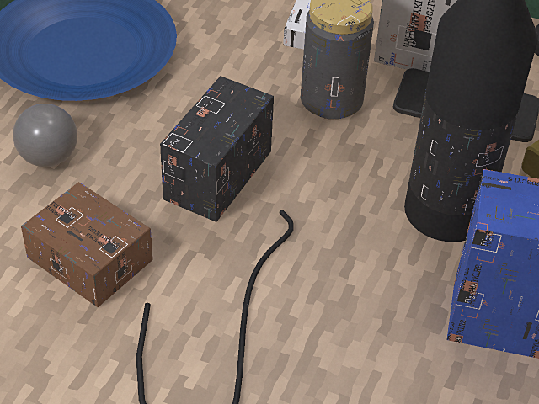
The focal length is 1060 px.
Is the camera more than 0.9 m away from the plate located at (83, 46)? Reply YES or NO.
YES
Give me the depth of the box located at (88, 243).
About 0.994 m
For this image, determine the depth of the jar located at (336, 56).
About 1.124 m
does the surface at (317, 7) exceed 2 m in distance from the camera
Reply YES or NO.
NO
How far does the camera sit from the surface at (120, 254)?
About 0.988 m
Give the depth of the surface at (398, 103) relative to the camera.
About 1.206 m
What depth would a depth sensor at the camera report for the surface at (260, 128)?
About 1.098 m
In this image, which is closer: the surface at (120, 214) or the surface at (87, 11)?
The surface at (120, 214)
